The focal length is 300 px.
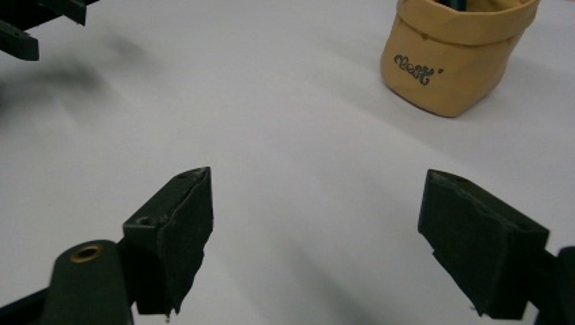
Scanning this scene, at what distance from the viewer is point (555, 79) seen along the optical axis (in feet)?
0.723

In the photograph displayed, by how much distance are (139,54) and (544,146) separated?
0.399m

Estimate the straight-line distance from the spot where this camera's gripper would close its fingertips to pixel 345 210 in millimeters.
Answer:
77

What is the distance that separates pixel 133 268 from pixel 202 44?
0.328 meters

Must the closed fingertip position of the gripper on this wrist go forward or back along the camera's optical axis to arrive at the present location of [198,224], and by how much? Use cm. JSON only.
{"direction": "back", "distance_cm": 2.8}

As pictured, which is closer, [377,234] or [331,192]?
[377,234]

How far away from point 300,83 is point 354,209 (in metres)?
0.135

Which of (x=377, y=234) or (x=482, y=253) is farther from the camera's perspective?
(x=377, y=234)

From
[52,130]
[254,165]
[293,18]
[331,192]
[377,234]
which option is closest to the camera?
[377,234]

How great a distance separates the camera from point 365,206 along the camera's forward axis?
0.592ft

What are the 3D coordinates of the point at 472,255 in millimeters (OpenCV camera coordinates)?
(47, 24, 74)

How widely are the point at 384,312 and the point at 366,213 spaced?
0.055 metres

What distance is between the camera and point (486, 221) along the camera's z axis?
0.070 meters

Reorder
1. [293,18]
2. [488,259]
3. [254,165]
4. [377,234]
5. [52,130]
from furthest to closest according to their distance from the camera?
[293,18], [52,130], [254,165], [377,234], [488,259]

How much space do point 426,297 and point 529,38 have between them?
9.87 inches

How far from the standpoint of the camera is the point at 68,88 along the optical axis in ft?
1.089

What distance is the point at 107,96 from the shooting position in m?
0.307

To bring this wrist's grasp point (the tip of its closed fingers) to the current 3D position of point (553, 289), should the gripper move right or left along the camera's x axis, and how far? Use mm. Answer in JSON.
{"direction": "right", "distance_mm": 44}

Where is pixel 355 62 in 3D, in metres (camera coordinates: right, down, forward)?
(0.063, -0.091, 0.270)

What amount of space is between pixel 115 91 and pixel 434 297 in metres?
0.336

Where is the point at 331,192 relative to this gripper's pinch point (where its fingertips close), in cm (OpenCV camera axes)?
(2.0, 1.3, 7.8)

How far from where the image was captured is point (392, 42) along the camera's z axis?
212 mm

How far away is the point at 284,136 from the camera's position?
0.750ft

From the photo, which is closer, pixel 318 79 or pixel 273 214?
pixel 273 214

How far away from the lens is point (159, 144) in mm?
248

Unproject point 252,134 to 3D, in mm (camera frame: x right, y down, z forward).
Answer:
(-27, -22, 235)

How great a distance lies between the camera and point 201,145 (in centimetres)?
23.8
